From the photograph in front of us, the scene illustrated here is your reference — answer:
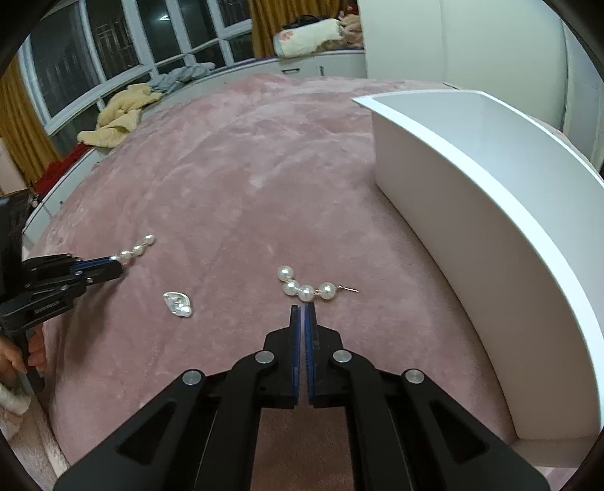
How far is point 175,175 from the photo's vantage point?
27.6 cm

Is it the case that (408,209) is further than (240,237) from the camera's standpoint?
No

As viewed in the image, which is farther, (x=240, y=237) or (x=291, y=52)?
(x=291, y=52)

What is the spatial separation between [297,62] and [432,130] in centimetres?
148.6

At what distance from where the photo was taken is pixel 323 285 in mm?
162

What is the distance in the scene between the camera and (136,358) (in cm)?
14.5

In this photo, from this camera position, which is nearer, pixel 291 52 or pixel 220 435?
pixel 220 435

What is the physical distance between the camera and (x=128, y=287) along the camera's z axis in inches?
7.04

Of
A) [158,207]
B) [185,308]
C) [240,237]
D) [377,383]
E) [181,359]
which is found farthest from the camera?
[158,207]

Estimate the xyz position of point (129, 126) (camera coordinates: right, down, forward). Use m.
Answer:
(-1.112, -0.800, 1.018)

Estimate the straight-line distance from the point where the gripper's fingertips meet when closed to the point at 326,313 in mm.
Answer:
28

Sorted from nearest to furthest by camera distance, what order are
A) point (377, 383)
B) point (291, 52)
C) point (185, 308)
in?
point (377, 383), point (185, 308), point (291, 52)

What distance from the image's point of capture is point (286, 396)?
0.06 meters

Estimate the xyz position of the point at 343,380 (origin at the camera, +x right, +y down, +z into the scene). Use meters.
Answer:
(0.014, 0.044, 0.069)

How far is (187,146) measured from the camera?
0.34 metres

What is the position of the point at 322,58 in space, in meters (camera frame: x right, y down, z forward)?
(0.126, -1.211, 1.086)

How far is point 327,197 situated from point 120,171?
0.36 m

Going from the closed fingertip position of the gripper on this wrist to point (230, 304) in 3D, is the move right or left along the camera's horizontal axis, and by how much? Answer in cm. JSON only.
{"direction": "left", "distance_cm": 5.5}

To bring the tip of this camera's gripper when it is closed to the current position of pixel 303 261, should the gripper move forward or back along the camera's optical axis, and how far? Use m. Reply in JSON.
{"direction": "forward", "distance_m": 0.049}

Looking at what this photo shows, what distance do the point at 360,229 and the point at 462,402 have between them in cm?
15.7

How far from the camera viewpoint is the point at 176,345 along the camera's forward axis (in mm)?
153

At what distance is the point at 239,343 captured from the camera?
5.81 inches

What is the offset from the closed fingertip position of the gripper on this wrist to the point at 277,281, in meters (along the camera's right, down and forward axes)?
(-0.020, -0.013, 0.043)

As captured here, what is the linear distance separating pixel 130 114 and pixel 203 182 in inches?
61.12

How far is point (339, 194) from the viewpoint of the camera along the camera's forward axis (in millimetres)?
221

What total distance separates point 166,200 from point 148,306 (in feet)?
0.44

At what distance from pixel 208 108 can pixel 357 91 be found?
32.5 cm
